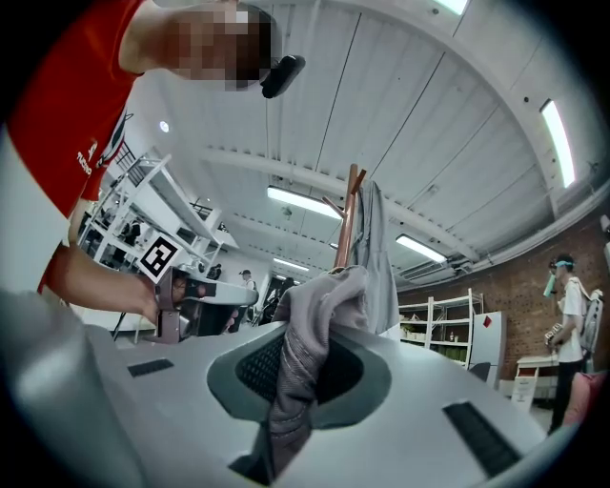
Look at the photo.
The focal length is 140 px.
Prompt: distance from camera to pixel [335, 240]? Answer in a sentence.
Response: Pixel [335, 240] sits about 3.31 m away.

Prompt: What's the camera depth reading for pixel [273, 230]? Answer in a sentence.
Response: The camera is 3.53 m from pixel [273, 230].

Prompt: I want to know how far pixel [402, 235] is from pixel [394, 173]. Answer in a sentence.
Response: They're about 0.95 m apart.

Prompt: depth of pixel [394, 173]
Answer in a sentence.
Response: The depth is 1.52 m.

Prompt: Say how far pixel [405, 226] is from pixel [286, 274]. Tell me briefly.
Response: About 3.99 m apart.

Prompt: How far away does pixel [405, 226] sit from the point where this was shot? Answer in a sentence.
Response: Its depth is about 2.22 m.

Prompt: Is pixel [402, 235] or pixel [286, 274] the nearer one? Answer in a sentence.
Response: Pixel [402, 235] is nearer the lens.

